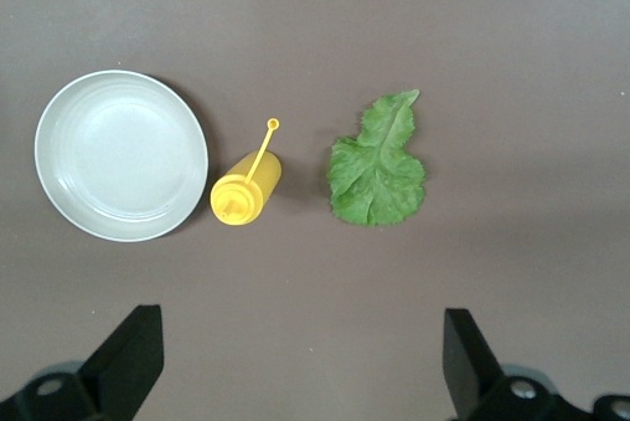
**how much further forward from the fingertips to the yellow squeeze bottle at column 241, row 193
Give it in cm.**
approximately 25.3 centimetres

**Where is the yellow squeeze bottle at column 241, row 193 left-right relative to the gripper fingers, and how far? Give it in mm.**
71 millimetres to the left

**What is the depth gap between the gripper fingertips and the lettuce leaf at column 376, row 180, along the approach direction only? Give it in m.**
approximately 0.391 metres

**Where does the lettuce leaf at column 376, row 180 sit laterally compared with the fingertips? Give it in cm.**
5.8 centimetres to the right

